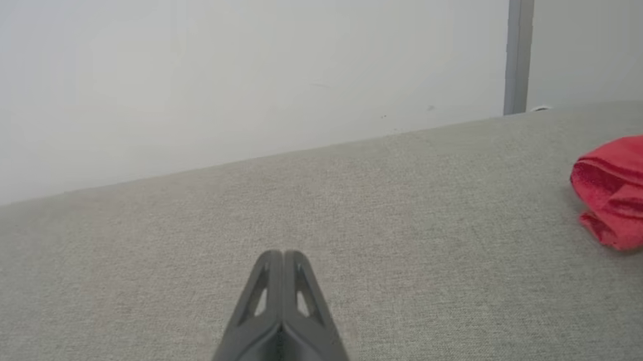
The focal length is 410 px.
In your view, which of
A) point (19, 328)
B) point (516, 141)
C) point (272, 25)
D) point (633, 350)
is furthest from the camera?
point (272, 25)

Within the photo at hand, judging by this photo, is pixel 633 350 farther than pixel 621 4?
No

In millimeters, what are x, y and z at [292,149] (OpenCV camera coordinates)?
(-49, -49, 665)

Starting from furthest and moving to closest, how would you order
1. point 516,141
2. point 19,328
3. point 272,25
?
point 272,25 → point 516,141 → point 19,328

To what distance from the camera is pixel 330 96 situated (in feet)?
2.053

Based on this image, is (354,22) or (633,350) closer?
(633,350)

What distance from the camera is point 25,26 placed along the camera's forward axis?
546 mm

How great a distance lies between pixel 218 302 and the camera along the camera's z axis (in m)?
0.261

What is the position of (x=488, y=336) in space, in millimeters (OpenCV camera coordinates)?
(84, 79, 213)

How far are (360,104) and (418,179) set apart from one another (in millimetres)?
310

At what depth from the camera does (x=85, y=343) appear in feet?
0.822

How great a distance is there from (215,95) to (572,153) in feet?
1.522

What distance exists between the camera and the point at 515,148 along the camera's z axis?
37.0 cm

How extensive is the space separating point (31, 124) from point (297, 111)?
1.430ft

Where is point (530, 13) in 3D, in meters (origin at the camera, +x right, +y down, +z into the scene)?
(0.287, -0.231, 0.599)

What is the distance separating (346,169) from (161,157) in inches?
15.91

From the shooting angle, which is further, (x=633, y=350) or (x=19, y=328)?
(x=19, y=328)

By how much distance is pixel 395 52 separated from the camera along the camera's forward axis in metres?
0.596

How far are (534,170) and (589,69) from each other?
17.34 inches

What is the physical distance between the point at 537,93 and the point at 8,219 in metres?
0.762

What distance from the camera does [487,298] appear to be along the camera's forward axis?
0.232m

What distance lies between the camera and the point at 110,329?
0.257m

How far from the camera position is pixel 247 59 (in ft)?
1.941
